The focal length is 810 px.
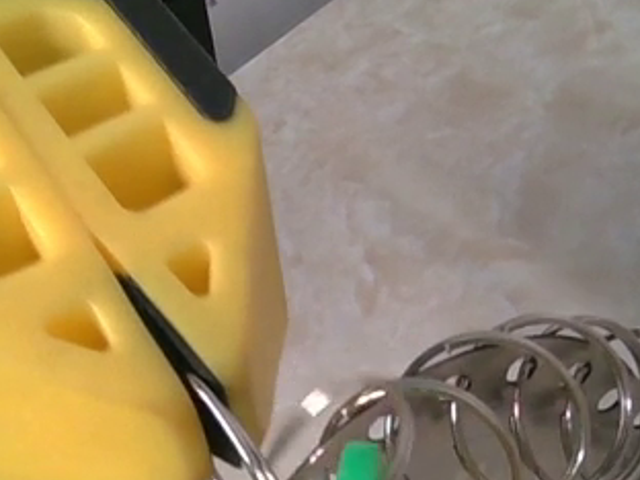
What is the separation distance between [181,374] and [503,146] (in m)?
0.440

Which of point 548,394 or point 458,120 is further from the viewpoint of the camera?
point 458,120

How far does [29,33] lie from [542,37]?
501mm

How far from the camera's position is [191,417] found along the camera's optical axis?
79 mm

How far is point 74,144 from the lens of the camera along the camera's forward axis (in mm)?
91

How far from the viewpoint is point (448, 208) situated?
48.0cm

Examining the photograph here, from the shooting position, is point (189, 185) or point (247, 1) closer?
point (189, 185)

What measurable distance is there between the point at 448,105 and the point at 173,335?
0.487 meters

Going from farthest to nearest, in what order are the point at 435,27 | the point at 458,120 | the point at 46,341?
the point at 435,27
the point at 458,120
the point at 46,341

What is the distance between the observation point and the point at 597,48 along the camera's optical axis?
52.4 cm

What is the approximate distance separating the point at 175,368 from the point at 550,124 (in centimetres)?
44.8

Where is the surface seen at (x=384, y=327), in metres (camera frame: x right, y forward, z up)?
(0.035, 0.437, -0.048)

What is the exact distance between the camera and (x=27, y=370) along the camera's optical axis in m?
0.076

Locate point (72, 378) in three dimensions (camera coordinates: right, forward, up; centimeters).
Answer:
(-2.4, 7.6, -1.3)

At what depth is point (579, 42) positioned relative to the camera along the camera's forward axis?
1.756ft

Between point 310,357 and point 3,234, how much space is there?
364 millimetres

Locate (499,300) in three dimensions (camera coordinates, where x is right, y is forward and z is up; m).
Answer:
(0.093, 0.419, -0.032)

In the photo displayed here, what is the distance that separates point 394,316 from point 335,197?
0.387 feet

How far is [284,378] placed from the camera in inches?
17.40

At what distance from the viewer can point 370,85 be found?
0.600 metres

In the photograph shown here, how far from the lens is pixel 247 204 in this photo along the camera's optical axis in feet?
0.299

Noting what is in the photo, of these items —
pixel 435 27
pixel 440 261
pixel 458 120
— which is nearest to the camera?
pixel 440 261

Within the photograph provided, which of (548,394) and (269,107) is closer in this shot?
(548,394)
